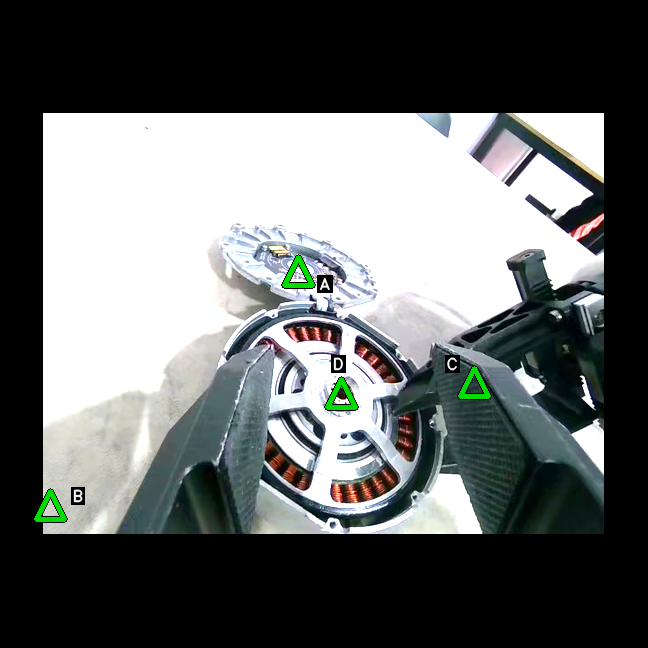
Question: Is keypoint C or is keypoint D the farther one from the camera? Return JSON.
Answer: {"value": "keypoint D"}

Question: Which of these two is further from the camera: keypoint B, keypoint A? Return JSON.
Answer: {"value": "keypoint A"}

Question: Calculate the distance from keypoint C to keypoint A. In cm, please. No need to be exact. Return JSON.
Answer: {"value_cm": 11}

